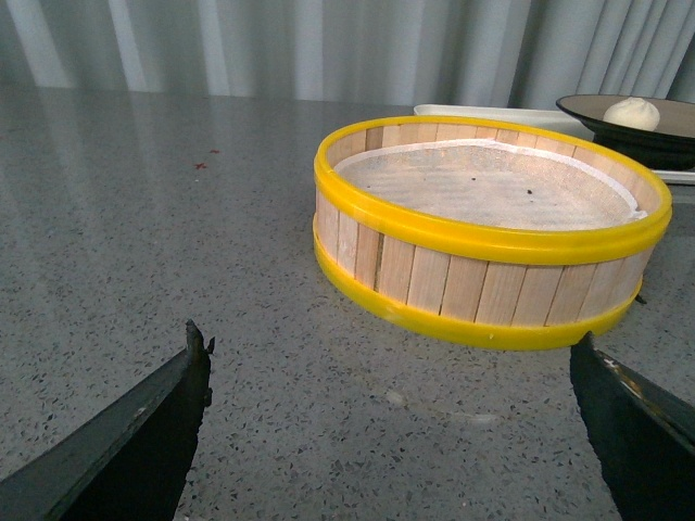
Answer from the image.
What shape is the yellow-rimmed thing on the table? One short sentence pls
It's round, like a short, wide cylinder with an open top.

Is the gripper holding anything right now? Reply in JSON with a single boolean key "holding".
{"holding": false}

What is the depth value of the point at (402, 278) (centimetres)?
22 centimeters

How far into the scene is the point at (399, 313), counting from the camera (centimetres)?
23 centimeters

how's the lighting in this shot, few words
fairly even, soft reflections on table

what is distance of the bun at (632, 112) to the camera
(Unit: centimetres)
43 centimeters

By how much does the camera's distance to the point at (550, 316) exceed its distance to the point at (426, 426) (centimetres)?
3 centimeters

